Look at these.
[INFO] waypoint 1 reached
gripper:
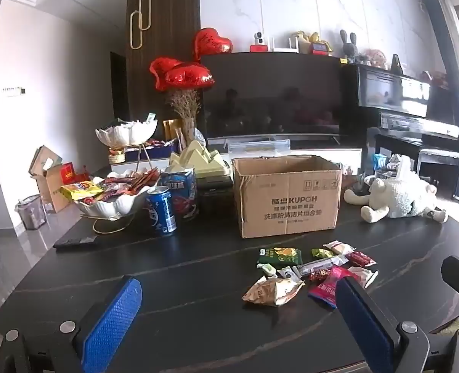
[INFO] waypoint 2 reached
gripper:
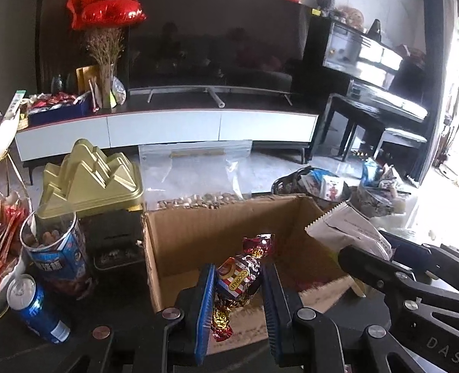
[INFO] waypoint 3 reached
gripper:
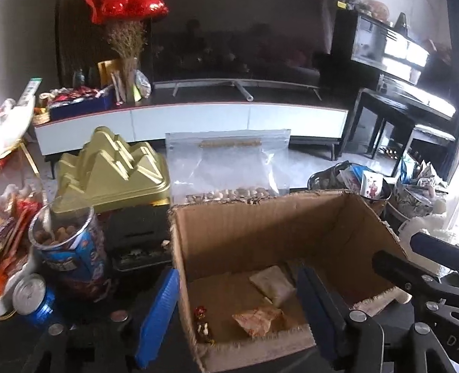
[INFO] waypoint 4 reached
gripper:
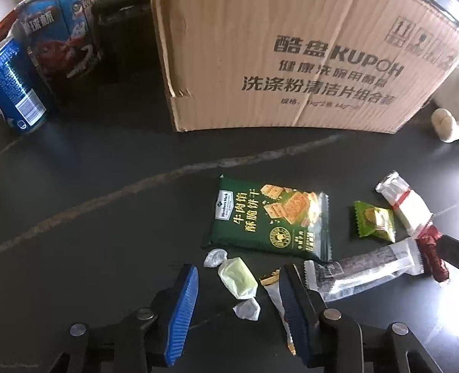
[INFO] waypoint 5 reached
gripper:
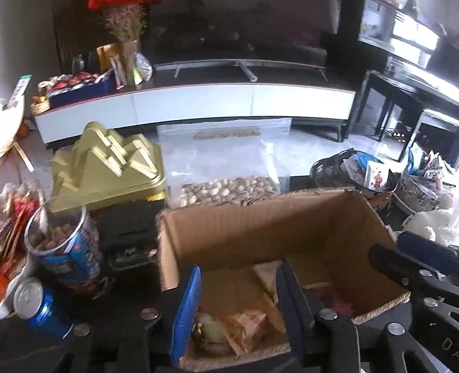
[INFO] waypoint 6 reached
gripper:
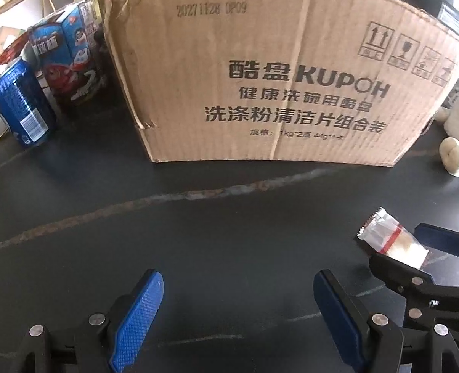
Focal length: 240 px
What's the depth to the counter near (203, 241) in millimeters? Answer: Approximately 158 mm.
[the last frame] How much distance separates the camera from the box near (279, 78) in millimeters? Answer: Approximately 124 mm.
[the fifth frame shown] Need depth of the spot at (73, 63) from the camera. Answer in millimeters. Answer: Approximately 1117 mm.
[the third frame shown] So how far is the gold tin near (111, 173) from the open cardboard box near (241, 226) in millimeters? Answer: Approximately 209 mm.
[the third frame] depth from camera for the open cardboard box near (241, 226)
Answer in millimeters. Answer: Approximately 273 mm.
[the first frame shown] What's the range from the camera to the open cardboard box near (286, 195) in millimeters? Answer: Approximately 484 mm.
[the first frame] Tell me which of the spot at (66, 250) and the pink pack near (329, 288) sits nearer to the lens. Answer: The pink pack near (329, 288).
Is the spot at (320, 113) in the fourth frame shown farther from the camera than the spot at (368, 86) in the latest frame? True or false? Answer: True.
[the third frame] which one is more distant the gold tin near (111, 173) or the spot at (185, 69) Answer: The spot at (185, 69).
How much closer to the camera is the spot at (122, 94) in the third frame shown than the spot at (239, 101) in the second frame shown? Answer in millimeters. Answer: 243 mm.
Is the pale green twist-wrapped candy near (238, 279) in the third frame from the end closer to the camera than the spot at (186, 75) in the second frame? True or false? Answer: True.
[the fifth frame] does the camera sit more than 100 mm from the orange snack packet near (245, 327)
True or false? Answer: True.
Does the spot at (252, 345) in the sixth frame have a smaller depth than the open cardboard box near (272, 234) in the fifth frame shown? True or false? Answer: True.
